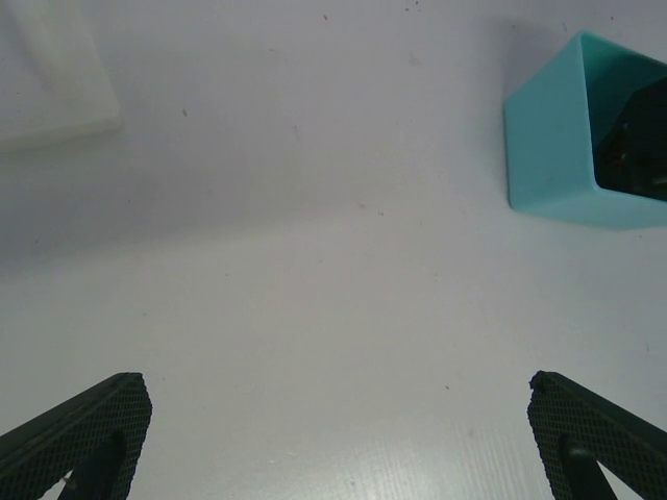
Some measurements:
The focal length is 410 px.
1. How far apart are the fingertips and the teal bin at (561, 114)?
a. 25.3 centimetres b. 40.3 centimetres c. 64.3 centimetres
a
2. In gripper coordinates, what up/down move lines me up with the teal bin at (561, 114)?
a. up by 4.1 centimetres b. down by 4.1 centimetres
a
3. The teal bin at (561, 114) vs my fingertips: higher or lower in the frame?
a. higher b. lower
a
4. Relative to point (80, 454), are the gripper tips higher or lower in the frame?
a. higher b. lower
a
